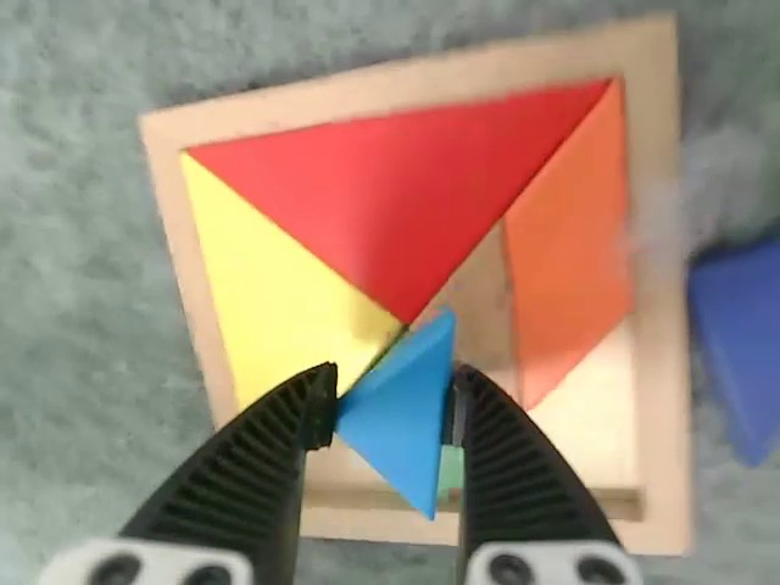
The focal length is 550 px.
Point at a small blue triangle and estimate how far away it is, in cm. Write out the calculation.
Position in the image: (393, 414)
Edges: (337, 411), (446, 415)
Apparent size = sqrt((446 - 337)^2 + (415 - 411)^2) = 109 px
Actual size ≈ 2.4 cm
Depth = focal length * actual size / apparent size = 550 * 2.4 / 109 = 12.1 cm
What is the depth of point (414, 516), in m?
0.154
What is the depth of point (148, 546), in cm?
7.4
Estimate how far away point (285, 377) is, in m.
0.153
